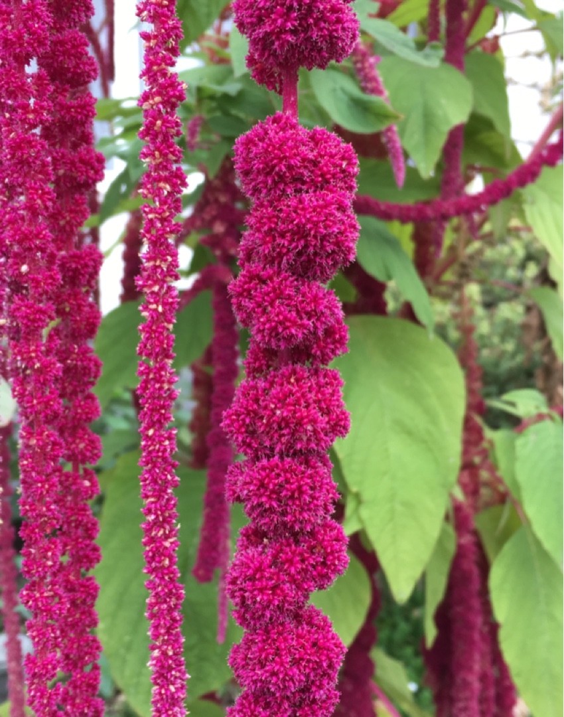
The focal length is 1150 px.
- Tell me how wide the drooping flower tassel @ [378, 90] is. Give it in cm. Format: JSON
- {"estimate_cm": 1.1}
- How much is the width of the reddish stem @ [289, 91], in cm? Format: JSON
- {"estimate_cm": 0.5}
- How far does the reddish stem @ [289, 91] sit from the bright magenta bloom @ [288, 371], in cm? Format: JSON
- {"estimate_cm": 9.1}
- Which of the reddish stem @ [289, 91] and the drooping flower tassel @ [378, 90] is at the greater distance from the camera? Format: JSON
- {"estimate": "drooping flower tassel"}
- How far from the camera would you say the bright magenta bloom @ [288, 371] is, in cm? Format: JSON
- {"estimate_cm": 37.5}
